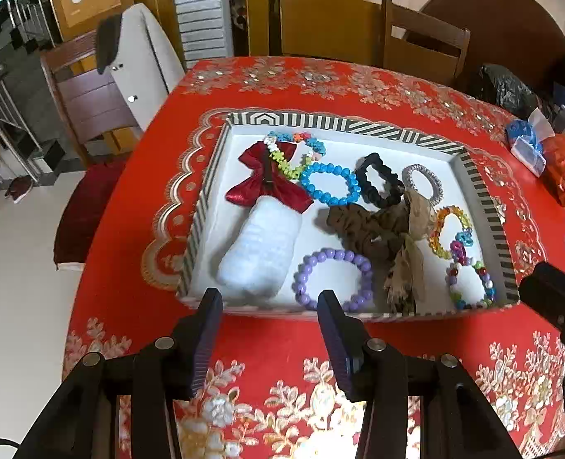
point 162,143 minus point 316,369 depth:
5 inches
point 127,103 depth value:
24 inches
camera-to-point 141,79 distance:
23 inches
point 467,179 distance from lens:
11 inches
range to point 253,181:
10 inches
